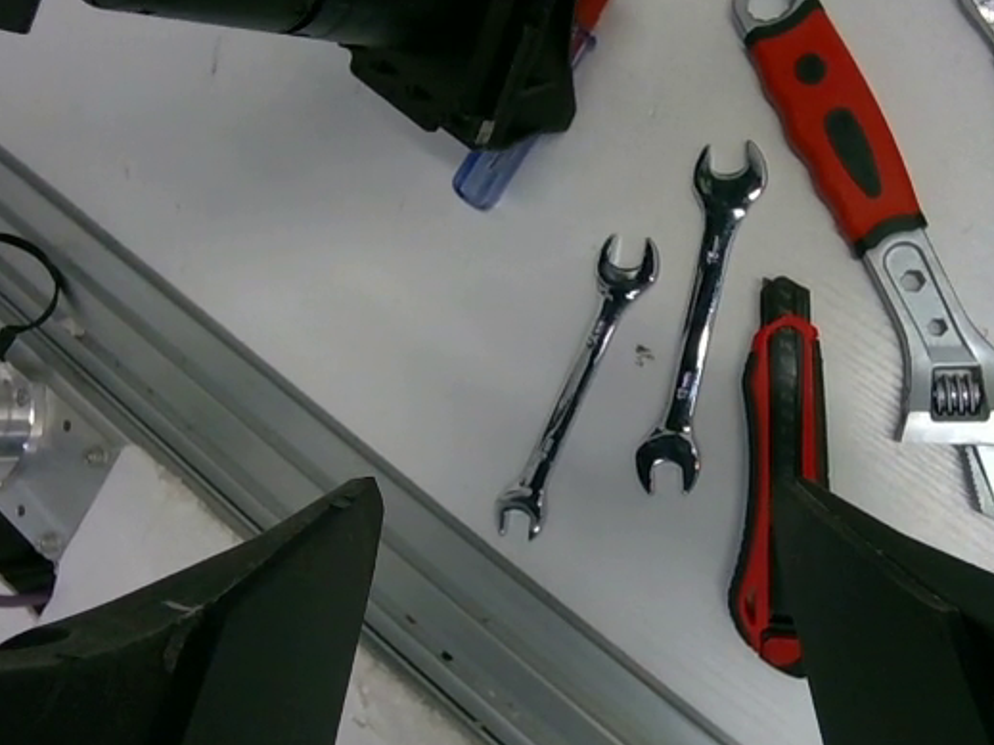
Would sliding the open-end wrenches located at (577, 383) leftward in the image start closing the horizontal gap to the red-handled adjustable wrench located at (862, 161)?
no
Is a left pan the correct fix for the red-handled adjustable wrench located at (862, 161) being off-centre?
no
